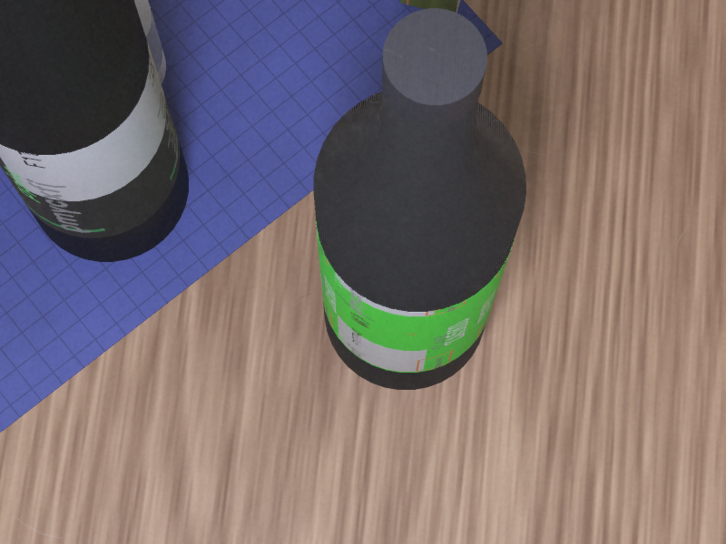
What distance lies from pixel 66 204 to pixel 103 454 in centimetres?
12.8

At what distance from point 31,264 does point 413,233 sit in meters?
0.28

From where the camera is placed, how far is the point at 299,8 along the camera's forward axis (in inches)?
30.80

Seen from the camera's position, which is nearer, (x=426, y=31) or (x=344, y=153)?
(x=426, y=31)

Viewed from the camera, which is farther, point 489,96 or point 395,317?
point 489,96

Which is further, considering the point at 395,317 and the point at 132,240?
the point at 132,240

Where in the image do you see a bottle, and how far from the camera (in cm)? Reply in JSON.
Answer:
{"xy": [416, 208], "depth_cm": 52.1}

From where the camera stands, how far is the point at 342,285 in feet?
1.96

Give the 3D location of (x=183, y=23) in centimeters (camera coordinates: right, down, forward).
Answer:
(-8.8, -12.3, 78.0)

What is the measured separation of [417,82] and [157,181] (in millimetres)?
259

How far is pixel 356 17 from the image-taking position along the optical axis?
0.78 metres

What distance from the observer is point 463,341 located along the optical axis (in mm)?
666

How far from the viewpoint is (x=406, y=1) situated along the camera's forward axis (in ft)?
2.56

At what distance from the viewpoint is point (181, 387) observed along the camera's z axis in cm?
73.2

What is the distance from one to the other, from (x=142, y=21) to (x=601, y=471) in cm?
29.1

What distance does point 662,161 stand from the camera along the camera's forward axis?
2.502 feet

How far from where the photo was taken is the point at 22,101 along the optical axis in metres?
0.56

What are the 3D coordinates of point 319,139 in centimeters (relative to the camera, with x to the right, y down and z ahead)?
(-2.1, -6.4, 76.4)
